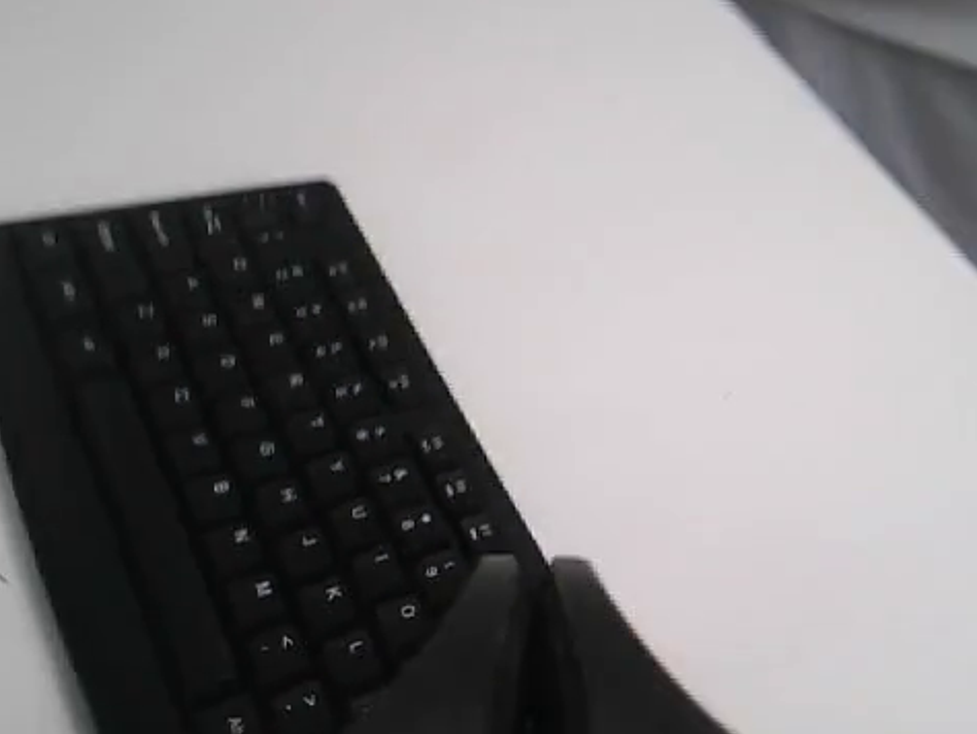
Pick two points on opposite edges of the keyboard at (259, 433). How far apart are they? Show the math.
True size ≈ 15.0 cm
Edges: (36, 558), (421, 343)
Apparent size = sqrt((421 - 36)^2 + (558 - 343)^2) = 441 px
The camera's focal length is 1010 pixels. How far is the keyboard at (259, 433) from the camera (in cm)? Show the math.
Depth = focal length * true size / apparent size = 1010 * 15.0 / 441 = 34.4 cm
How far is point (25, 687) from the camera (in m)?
0.298
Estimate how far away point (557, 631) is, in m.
0.096
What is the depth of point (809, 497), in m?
0.435
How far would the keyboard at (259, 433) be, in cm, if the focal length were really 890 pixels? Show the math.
Depth = focal length * true size / apparent size = 890 * 15.0 / 441 = 30.3 cm
